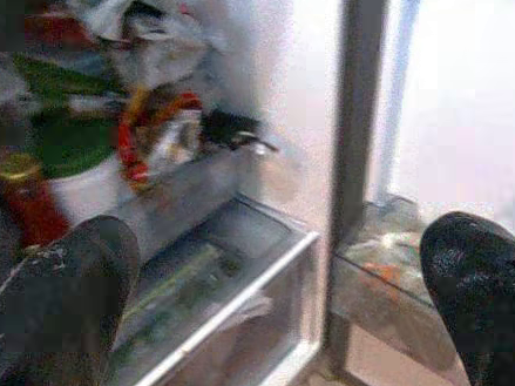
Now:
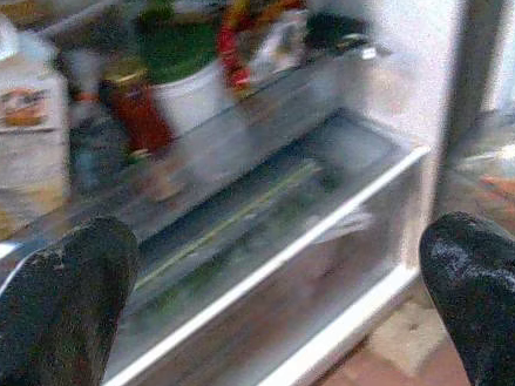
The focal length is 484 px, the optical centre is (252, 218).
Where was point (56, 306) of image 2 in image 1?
on the gripper
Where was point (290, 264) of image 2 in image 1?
[195, 351]
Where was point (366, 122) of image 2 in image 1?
[263, 209]
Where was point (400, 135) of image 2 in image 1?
[294, 220]
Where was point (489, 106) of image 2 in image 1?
[366, 196]
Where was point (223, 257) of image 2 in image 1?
[125, 350]
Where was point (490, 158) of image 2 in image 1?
[371, 246]
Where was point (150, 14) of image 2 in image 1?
[46, 111]
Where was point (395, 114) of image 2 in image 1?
[288, 201]
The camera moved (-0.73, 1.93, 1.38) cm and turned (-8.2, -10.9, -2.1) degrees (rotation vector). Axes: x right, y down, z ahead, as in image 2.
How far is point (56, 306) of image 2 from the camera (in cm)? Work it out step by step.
Same point in image 1: it moves with the camera, so can't triangulate
Depth by eye ≈ 6.5 cm
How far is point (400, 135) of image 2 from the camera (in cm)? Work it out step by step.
Same point in image 1: (294, 220)
Lens distortion: small
With the camera's turn undone = (294, 220) rotated by (8.2, 10.9, 2.1) degrees = (392, 152)
Parallax in y = 152 - 135 = 17 px
Pixels from centre = 152 - 218 = -66 px
Depth = (focal length × move down - pixels from centre × move ahead) / parallax = (484 × 1.93 - (-66) × 1.38) / 17 = (934.12 - (-91.08)) / 17 = 1025.2 / 17 = 60.3 cm
